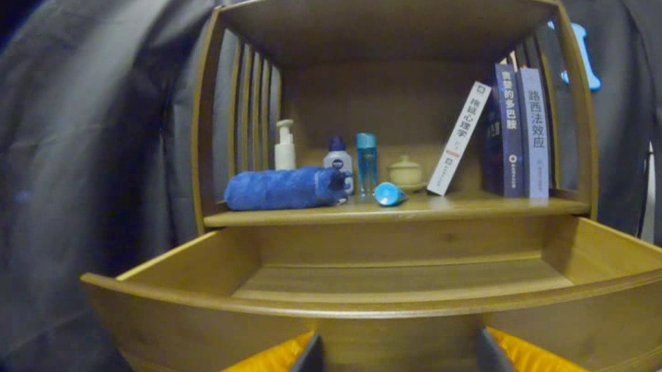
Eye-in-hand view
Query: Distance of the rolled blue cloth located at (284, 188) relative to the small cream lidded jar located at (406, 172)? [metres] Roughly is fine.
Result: Close to 0.26 m.
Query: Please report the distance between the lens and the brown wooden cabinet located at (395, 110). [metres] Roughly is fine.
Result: 0.68 m, roughly.
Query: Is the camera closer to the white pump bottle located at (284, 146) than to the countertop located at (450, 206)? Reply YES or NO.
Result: NO
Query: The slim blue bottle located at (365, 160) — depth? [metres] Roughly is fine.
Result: Estimated at 0.61 m.
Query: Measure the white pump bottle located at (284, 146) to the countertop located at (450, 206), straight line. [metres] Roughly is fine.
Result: Best guess: 0.38 m.
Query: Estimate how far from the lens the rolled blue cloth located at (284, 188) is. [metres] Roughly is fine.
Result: 0.42 m, roughly.
